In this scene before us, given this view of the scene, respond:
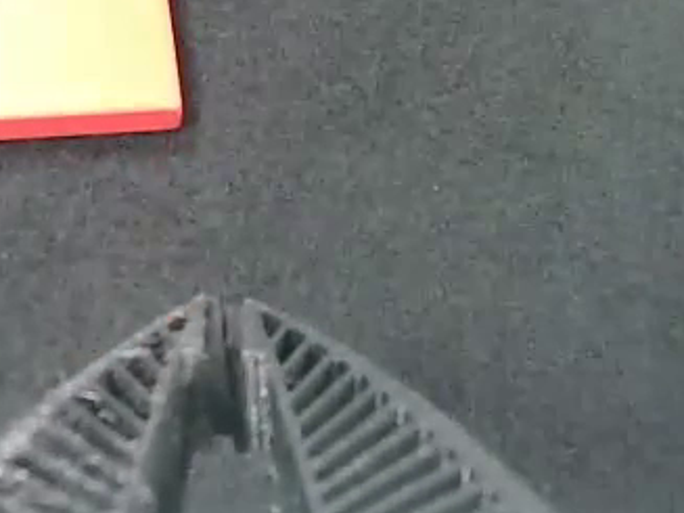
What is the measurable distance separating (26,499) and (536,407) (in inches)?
4.69

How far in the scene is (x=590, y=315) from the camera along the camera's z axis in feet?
0.648

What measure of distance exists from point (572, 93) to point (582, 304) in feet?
0.167

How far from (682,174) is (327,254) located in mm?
83

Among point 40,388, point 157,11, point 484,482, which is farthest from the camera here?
point 157,11

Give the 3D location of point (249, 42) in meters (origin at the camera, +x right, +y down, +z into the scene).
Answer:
(-0.020, -0.048, 0.208)

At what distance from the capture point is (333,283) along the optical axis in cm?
19.1

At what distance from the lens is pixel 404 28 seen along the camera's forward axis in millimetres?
217

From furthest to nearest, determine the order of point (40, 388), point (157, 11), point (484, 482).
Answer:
point (157, 11)
point (40, 388)
point (484, 482)

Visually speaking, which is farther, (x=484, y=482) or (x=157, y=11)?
(x=157, y=11)

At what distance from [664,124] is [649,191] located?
18mm

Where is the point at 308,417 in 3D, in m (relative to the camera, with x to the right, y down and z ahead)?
(-0.004, 0.017, 0.104)

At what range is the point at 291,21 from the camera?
0.696 ft

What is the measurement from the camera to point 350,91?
20.8 centimetres

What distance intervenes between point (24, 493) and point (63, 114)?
111mm

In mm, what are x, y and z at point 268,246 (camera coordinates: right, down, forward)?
(-15, -2, 191)

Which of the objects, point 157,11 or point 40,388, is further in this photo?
point 157,11

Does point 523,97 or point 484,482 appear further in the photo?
point 523,97

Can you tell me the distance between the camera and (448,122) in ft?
0.686

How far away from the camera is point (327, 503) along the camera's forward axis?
0.094 meters

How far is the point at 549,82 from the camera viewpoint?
0.217 meters

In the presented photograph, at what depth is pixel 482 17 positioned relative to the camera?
0.221 metres

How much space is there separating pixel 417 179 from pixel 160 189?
54 mm
